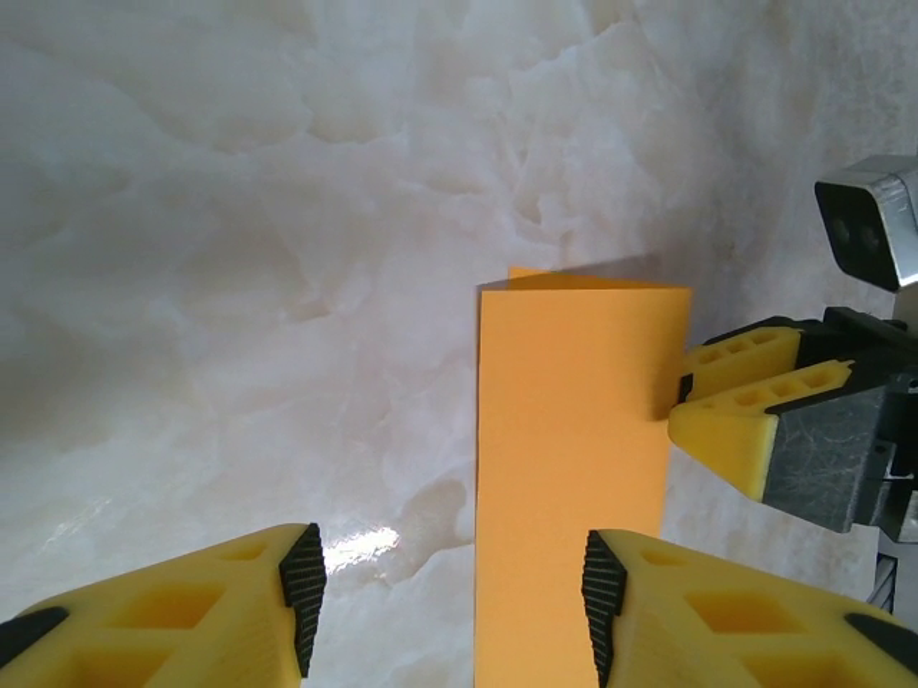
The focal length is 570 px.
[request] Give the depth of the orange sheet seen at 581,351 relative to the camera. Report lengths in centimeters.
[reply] 20.6
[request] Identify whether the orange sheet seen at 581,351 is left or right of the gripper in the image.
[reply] right
